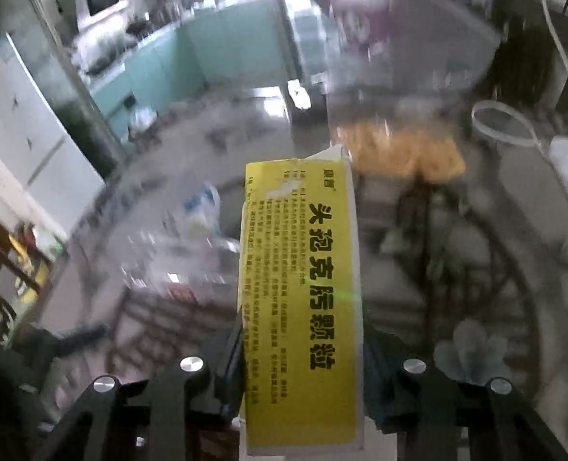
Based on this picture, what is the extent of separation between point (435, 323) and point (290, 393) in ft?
0.59

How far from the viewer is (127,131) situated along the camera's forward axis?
6.166 ft

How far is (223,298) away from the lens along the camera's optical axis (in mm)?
285

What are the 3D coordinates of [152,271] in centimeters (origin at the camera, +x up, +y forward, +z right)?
(-3.6, 24.9, -11.9)

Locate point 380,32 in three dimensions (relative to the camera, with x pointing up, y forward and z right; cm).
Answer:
(21.5, 25.6, 10.0)

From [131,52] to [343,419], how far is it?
2487 mm

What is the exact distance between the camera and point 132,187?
1.521 feet

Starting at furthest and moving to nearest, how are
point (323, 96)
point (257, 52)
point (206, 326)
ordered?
point (257, 52), point (323, 96), point (206, 326)

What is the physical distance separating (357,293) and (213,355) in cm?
5.2

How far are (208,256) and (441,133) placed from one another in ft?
0.86

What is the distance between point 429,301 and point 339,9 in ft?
1.02

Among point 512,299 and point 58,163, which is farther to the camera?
point 58,163

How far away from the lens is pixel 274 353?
0.295 feet

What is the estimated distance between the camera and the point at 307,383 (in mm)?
86

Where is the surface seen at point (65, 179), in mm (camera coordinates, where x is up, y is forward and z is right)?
(317, 1452, -1353)

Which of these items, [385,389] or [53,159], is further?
[53,159]

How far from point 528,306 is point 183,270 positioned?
31.0 cm

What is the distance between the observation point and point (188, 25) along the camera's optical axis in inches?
83.98

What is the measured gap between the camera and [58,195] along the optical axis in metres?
1.42

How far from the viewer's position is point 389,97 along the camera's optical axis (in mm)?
273

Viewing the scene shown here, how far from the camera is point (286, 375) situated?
0.09 metres

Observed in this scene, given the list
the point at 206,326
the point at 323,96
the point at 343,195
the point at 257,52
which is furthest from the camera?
the point at 257,52

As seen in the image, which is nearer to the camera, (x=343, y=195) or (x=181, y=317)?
(x=343, y=195)
